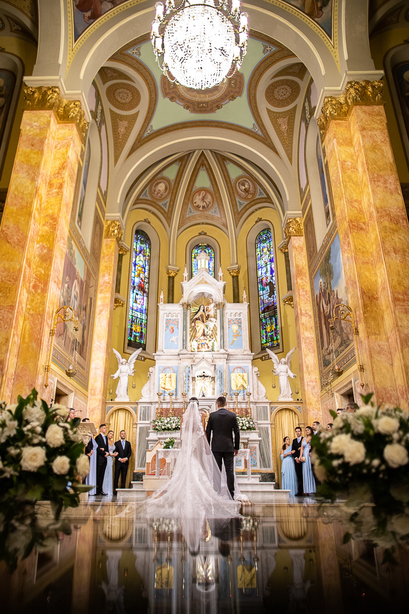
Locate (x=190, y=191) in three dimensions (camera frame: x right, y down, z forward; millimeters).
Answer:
(-666, -5530, 21344)

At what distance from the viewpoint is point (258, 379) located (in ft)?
54.2

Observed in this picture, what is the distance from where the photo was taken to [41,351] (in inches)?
323

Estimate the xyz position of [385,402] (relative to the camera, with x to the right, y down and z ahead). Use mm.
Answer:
(2941, 1556, 7254)

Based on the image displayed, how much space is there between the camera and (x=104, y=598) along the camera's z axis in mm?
1493

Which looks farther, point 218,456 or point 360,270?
point 360,270

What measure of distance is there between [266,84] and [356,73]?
5.81 metres

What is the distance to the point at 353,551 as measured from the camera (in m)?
2.12

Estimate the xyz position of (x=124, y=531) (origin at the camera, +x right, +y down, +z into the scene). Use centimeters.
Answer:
(-60, 167, 333)

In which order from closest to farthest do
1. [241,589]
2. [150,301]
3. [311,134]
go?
[241,589]
[311,134]
[150,301]

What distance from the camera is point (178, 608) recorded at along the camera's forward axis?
4.64ft

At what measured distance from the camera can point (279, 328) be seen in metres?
18.3

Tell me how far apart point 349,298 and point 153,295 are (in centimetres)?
1253

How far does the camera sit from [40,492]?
266 cm

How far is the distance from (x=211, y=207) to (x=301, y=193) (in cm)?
689

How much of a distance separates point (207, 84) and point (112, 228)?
25.1 feet

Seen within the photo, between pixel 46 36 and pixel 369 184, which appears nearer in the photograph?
pixel 369 184

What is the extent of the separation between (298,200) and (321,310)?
4.98 metres

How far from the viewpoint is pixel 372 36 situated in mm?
11461

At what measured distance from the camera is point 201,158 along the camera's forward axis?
2045 centimetres

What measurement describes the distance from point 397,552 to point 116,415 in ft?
44.3

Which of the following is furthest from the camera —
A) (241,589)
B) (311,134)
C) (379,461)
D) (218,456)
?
(311,134)

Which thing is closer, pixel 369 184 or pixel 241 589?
pixel 241 589
